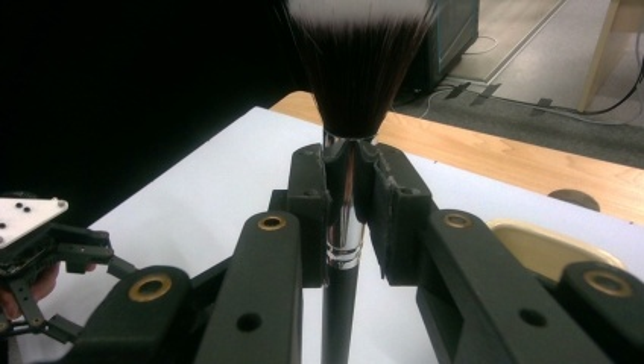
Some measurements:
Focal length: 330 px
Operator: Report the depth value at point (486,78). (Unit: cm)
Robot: About 174.3 cm
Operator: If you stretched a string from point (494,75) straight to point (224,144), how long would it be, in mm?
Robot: About 1666 mm
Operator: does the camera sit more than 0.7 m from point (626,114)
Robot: Yep
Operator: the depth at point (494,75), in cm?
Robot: About 174.6 cm
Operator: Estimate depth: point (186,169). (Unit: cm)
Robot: About 57.1 cm
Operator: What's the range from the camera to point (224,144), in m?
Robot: About 0.595 m
